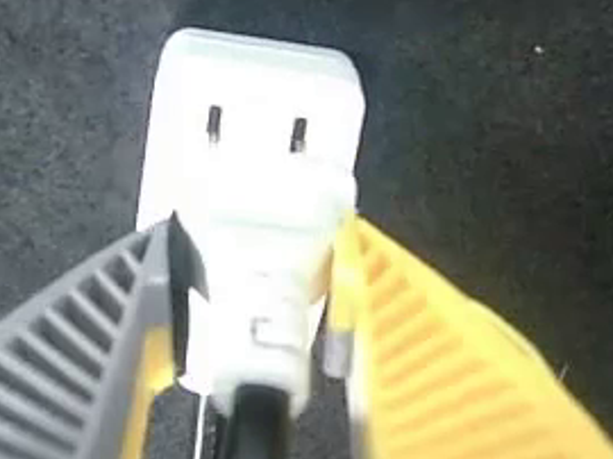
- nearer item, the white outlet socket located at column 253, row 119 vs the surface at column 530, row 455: The surface at column 530, row 455.
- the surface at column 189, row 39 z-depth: 0.141 metres.
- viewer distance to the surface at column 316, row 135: 0.139 metres.
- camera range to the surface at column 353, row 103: 0.138 metres.
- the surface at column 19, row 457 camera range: 0.090 metres.
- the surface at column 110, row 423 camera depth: 0.098 metres.
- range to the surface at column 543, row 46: 0.157 metres.
